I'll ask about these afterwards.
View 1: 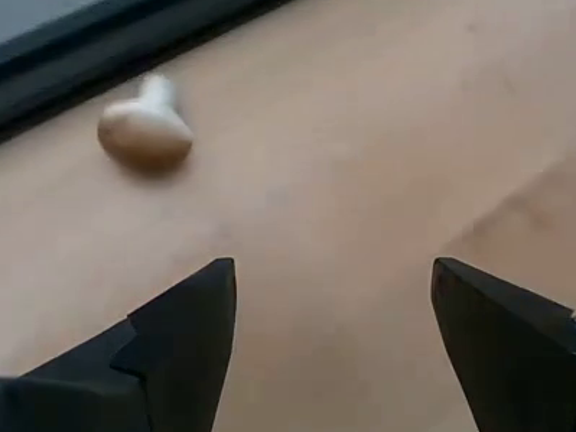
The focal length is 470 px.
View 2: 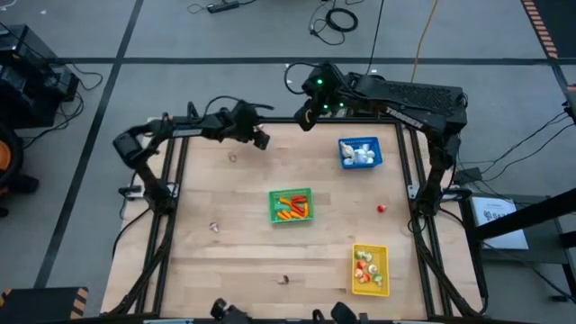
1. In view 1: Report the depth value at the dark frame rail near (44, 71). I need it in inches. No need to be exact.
6
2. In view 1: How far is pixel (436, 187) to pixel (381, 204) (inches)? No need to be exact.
1
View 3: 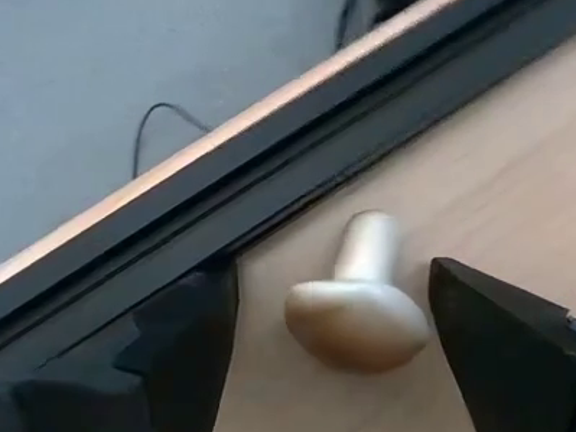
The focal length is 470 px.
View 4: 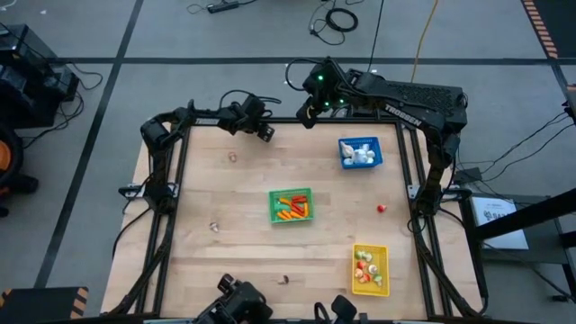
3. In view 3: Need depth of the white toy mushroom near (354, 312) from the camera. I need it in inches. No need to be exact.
4
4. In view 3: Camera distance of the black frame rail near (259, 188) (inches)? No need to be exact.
4
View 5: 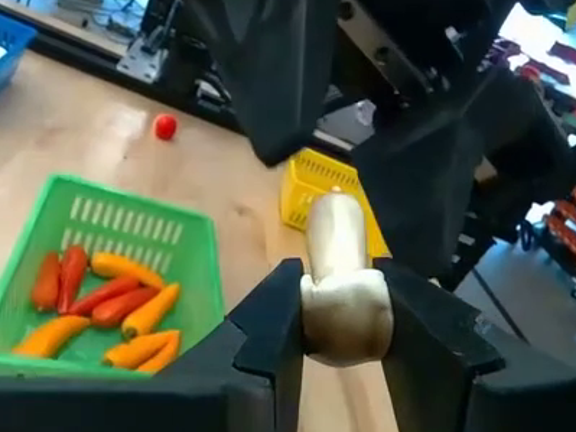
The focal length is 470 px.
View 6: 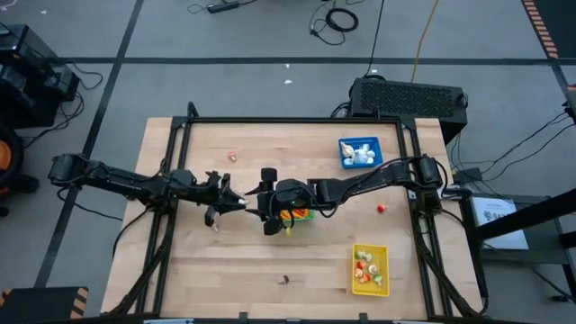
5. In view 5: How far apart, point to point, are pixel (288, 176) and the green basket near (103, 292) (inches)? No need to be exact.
11
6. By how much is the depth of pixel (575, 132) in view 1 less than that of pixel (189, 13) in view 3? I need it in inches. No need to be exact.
35
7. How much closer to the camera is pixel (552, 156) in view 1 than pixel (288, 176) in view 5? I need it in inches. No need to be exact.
13
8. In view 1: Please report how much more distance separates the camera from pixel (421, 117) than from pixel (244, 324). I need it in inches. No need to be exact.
1
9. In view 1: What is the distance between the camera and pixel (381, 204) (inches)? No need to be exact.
7
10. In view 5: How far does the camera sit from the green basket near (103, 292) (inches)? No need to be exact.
12
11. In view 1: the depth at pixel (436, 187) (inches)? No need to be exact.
7
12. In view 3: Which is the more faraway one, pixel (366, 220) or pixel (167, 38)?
pixel (167, 38)
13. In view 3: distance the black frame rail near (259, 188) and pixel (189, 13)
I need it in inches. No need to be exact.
44
